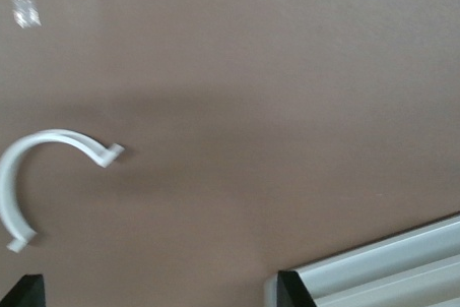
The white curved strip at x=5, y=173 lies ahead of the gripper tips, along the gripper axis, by 31.9 cm.
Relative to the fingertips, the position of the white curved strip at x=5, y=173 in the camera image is higher.
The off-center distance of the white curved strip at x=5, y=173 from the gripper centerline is 21.5 cm to the left.
